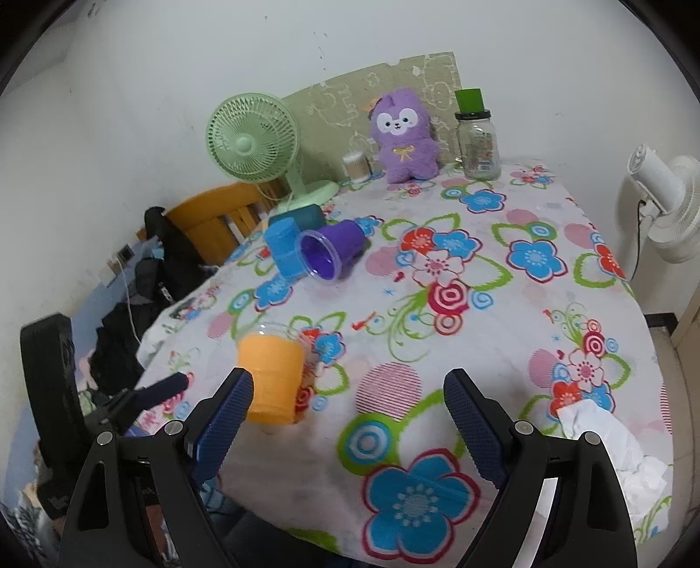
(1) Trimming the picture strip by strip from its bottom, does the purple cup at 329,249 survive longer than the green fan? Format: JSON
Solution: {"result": "no"}
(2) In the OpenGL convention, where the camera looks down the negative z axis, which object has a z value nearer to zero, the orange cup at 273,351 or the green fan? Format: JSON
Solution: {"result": "the orange cup"}
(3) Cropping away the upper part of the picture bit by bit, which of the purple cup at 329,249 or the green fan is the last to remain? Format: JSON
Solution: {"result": "the purple cup"}
